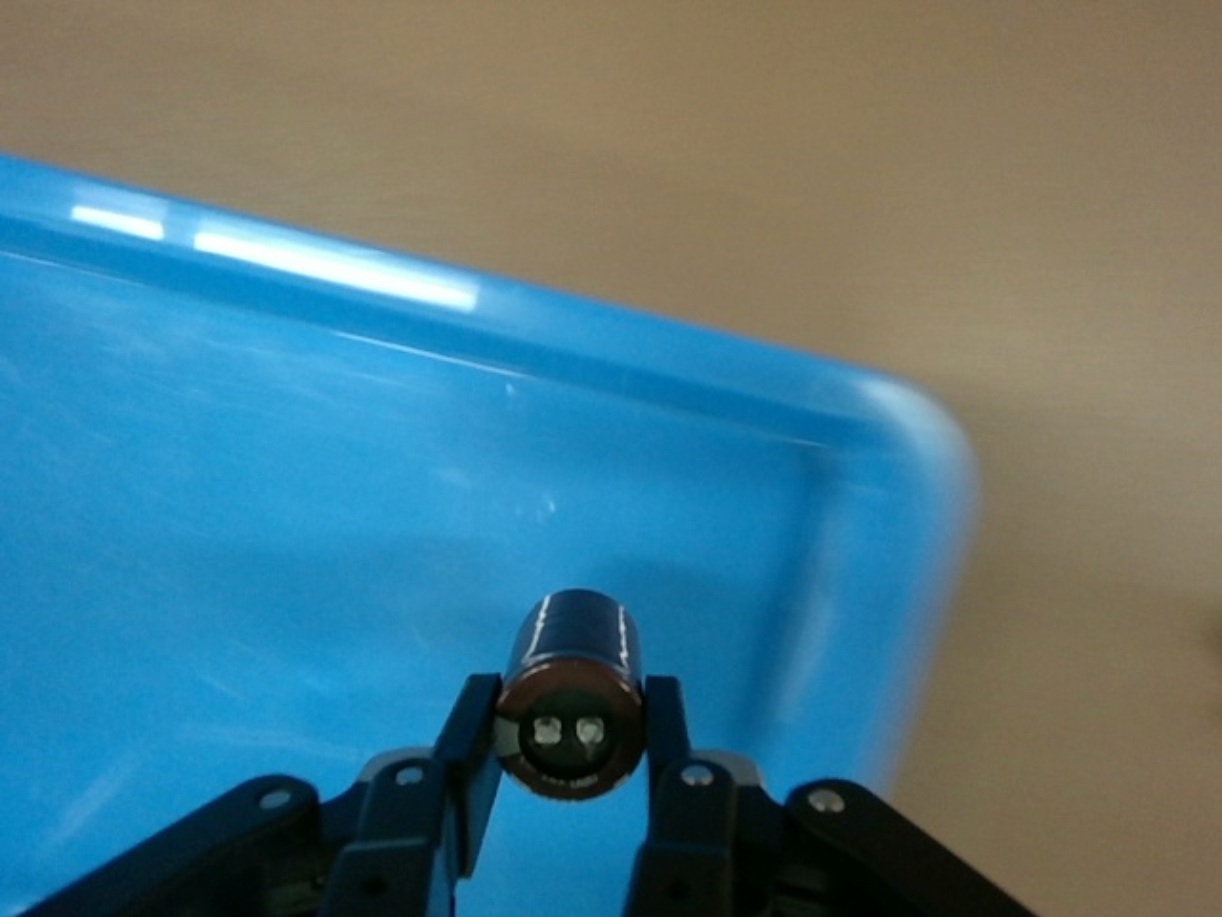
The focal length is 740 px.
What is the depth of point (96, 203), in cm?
16.6
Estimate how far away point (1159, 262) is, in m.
0.221
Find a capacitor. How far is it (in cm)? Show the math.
Location: (568, 698)
Opposite edges: (501, 694), (642, 694)
Size in the image = 642 - 501 = 141 px
Physical size ≈ 2.7 cm
Distance from the camera = focal length × physical size / size in the image = 740 × 2.7 / 141 = 14.2 cm
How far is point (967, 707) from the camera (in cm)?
24.1
